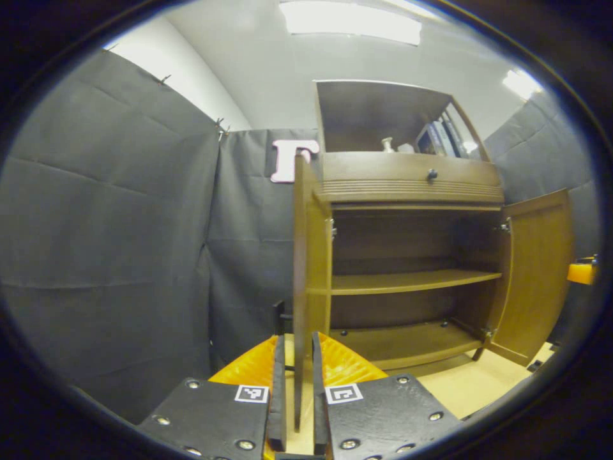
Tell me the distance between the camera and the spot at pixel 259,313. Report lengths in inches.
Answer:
Approximately 43.7 in.
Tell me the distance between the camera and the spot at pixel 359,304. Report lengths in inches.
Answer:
Approximately 33.1 in.
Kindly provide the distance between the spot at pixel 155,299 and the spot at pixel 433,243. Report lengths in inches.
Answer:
Approximately 49.8 in.
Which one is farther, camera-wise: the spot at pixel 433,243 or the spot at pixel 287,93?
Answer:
The spot at pixel 287,93.
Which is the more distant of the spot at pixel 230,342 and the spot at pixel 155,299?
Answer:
The spot at pixel 230,342.
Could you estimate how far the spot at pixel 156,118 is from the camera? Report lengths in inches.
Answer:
Approximately 26.7 in.
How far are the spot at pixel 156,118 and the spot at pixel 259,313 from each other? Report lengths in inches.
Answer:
Approximately 54.4 in.
